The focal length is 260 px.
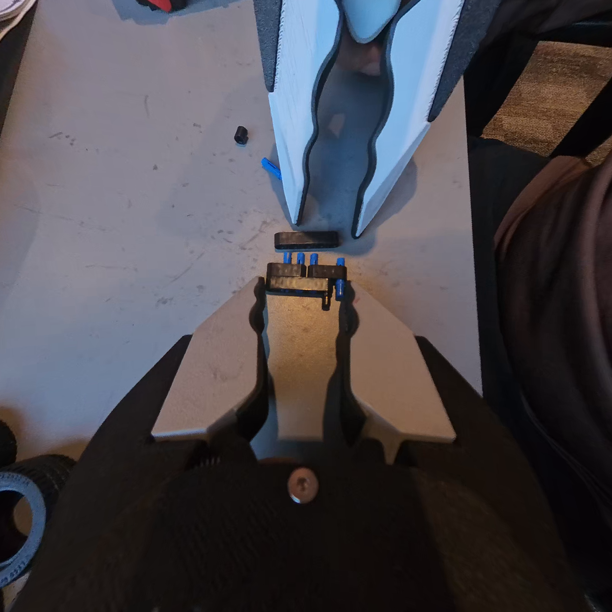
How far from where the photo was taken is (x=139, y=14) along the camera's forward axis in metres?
0.203

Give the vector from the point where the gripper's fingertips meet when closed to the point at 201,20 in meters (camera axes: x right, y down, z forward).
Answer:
(-0.082, -0.212, 0.051)

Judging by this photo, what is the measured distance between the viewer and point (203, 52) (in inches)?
7.70

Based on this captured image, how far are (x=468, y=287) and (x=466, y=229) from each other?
0.040 meters

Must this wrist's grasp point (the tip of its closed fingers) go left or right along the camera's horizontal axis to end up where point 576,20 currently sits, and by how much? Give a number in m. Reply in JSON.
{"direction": "right", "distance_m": 0.225}

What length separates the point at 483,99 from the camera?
716 millimetres

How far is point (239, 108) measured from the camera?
184 mm

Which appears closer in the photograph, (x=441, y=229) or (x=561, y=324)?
(x=441, y=229)

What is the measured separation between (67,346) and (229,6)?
28.1cm

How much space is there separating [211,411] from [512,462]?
7.2cm

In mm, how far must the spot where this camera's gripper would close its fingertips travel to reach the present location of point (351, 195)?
68

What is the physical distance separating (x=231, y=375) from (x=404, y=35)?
0.150 metres

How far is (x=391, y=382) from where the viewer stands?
7.6 centimetres

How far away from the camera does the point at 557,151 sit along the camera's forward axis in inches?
15.01

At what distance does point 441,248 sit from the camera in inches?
6.42

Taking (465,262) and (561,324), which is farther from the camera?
(561,324)

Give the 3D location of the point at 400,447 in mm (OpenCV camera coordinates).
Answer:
(23, 35, 63)

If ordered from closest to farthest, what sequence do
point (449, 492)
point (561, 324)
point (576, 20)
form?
point (449, 492)
point (561, 324)
point (576, 20)

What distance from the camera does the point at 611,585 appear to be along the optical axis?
0.699 feet

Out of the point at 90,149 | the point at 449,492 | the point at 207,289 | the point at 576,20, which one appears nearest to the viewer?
the point at 449,492

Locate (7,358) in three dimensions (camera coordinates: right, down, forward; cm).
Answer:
(-16.2, 2.9, 13.9)

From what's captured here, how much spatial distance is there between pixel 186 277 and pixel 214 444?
114mm

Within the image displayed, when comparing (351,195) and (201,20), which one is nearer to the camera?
(351,195)

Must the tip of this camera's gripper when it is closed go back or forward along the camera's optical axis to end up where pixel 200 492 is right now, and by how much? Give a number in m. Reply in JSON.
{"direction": "back", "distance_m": 0.104}

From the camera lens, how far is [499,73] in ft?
2.130

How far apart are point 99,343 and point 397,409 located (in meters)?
0.158

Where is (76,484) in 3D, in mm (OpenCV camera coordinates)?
(-47, 37, 53)
